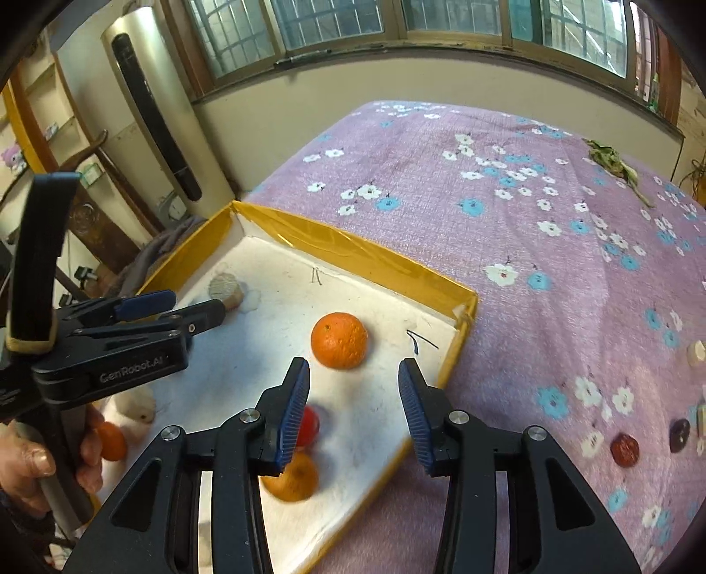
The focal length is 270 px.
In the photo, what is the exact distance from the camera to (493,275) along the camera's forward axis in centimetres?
18.8

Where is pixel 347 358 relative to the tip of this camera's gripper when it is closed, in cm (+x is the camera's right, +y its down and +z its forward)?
(-0.3, 0.0, 2.2)

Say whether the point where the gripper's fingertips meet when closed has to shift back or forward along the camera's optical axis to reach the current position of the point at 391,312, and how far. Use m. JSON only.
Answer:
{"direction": "forward", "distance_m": 0.055}

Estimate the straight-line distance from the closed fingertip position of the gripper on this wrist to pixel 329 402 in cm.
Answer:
4.2

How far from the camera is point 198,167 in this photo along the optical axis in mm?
1394

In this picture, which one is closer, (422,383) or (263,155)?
(422,383)

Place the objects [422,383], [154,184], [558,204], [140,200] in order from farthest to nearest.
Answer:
1. [154,184]
2. [140,200]
3. [558,204]
4. [422,383]

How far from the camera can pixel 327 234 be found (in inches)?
7.42

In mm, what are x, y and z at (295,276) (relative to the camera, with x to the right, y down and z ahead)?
(-44, -15, 215)

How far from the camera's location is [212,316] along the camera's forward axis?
0.165m

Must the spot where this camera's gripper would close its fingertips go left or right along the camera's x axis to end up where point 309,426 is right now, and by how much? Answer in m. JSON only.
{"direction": "left", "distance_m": 0.023}

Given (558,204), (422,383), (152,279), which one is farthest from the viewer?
(558,204)

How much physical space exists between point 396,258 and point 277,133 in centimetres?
153.8

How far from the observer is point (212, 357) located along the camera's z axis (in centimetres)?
18.4

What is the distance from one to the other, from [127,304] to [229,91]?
65.34 inches

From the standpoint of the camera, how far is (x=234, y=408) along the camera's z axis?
0.525 ft

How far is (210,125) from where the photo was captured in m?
1.400

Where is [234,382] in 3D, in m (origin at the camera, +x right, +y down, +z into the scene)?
(-0.081, 0.062, 0.171)

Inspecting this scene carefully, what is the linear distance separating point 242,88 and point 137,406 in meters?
1.648

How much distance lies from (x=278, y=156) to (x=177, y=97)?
2.635 ft

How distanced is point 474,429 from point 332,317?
105mm

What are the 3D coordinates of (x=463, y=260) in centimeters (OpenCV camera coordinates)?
(9.0, -2.7, 20.2)

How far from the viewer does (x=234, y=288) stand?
0.201 m

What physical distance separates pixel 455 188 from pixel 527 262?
0.384 feet

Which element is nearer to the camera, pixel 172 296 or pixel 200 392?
pixel 200 392

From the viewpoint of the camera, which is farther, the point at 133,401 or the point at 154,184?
the point at 154,184

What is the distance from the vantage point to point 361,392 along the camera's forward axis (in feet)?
0.514
